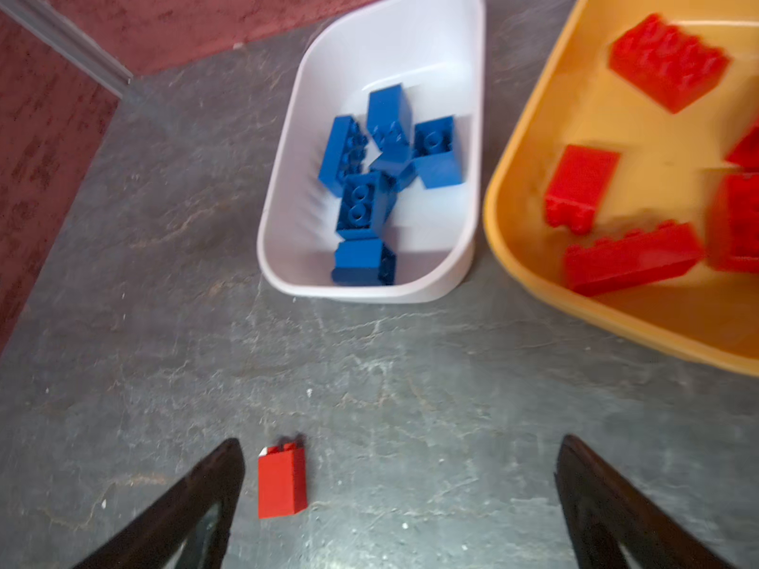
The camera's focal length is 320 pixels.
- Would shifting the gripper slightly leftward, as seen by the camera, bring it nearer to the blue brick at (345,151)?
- yes
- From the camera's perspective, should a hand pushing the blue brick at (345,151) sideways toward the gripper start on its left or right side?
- left
